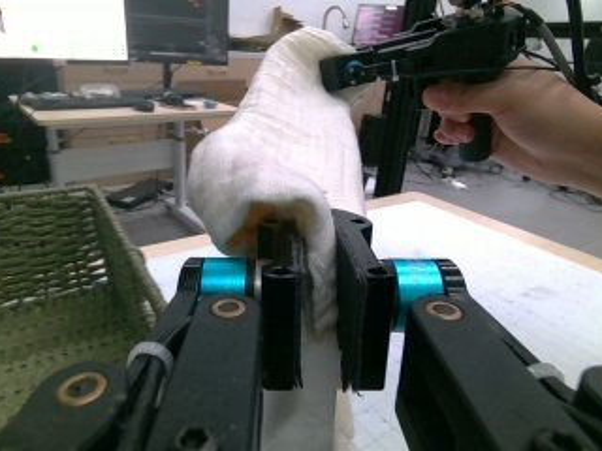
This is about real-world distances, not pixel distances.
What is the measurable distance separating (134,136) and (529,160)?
2.328m

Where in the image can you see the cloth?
[286, 158]

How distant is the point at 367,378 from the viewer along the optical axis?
0.082 meters

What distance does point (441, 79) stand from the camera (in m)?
0.285

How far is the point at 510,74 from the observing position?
0.910ft

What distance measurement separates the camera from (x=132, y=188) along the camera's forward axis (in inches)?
94.67

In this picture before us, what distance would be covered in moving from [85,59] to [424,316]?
6.114 feet

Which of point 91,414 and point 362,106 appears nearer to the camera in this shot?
point 91,414

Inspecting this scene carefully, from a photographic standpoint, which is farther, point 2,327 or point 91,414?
point 2,327

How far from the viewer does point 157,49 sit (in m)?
1.733

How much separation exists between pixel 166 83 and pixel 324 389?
2.150 m

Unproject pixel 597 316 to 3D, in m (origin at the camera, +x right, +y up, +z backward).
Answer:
(0.332, -0.103, -0.482)

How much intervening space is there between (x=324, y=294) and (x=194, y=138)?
2498 mm

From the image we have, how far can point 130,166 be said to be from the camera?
1912mm

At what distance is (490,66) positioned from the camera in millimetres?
271

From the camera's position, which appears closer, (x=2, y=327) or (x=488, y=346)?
(x=488, y=346)

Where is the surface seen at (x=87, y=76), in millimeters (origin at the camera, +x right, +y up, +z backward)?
(-1215, 852, -2216)

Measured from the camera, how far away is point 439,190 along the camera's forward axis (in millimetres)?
3063
